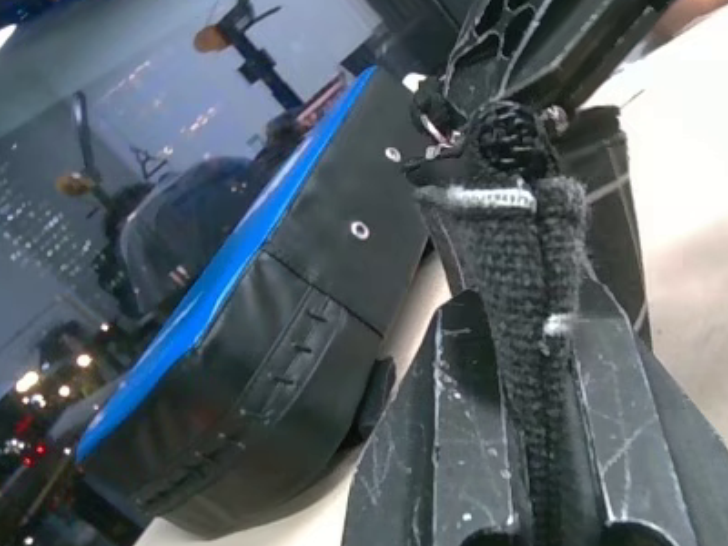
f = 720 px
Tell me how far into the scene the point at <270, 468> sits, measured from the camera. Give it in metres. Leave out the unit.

0.398

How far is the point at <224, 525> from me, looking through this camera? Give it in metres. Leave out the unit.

0.459

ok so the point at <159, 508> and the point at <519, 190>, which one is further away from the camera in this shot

point at <159, 508>

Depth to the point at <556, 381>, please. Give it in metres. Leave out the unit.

0.068

